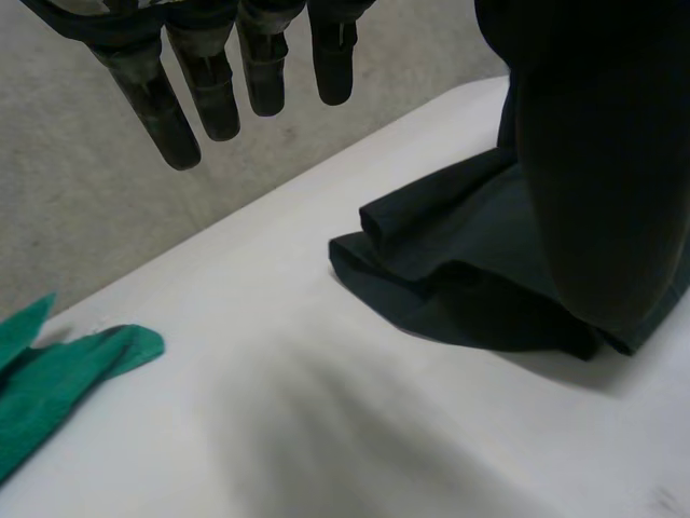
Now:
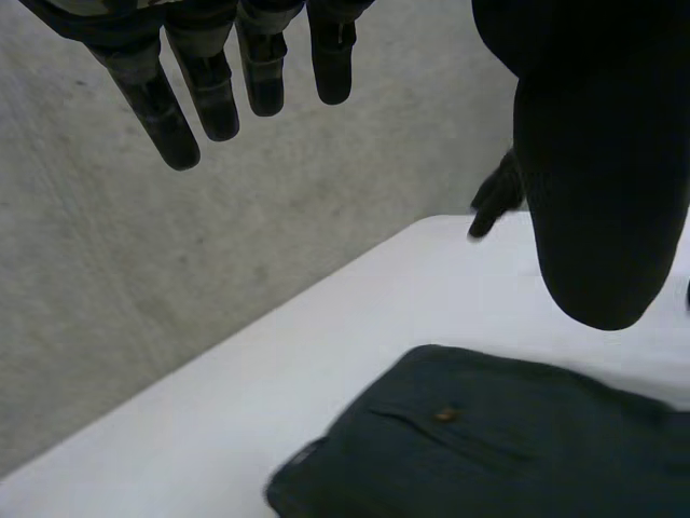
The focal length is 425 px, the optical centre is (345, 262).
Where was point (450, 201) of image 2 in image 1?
[489, 66]
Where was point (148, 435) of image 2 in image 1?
[189, 265]
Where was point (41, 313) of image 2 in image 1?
[86, 159]
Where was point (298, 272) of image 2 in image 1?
[327, 136]
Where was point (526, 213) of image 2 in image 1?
hidden
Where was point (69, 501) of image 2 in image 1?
[125, 309]
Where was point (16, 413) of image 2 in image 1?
[76, 250]
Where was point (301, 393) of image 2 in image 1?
[325, 219]
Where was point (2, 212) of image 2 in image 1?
[37, 55]
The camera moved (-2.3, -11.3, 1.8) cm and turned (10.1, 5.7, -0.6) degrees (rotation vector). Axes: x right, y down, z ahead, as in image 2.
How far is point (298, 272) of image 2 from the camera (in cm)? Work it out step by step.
In image 1: (327, 136)
Lens distortion: small
Corrected for the turn = (327, 136) rotated by (-10.1, -5.7, 0.6) degrees = (287, 213)
Shift in y = 213 - 272 = -59 px
Pixels from centre = 213 - 262 = -49 px
Depth = (focal length × move down - pixels from centre × move ahead) / shift = (425 × (-11.3) - (-49) × 1.8) / (-59) = (-4802.5 - (-88.2)) / (-59) = -4714.3 / (-59) = 79.9 cm
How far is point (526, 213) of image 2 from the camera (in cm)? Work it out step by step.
In image 1: hidden, so can't triangulate
Depth ≈ 80.6 cm
